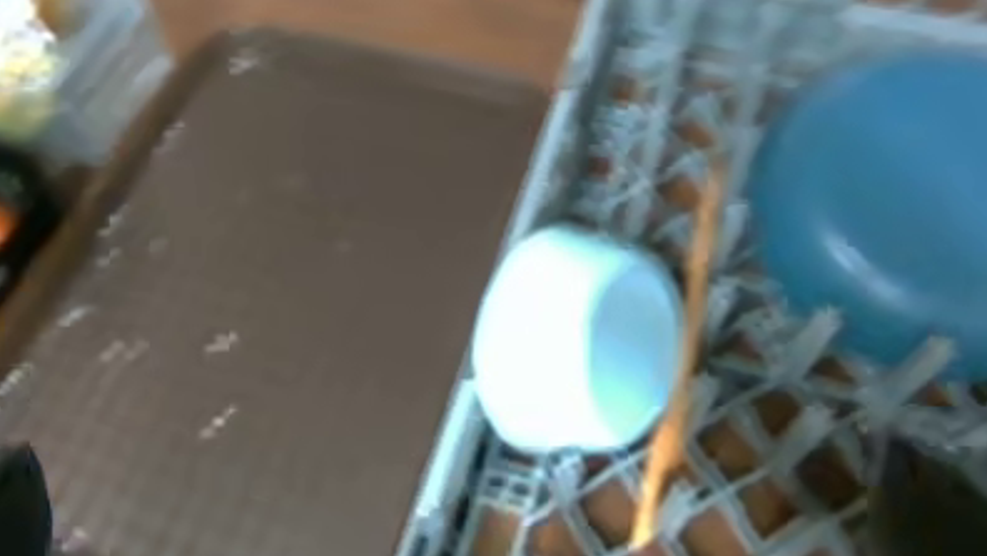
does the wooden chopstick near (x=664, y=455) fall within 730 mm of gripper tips Yes.
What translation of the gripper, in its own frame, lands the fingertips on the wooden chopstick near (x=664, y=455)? 103 mm to the right / 216 mm down / 257 mm forward.
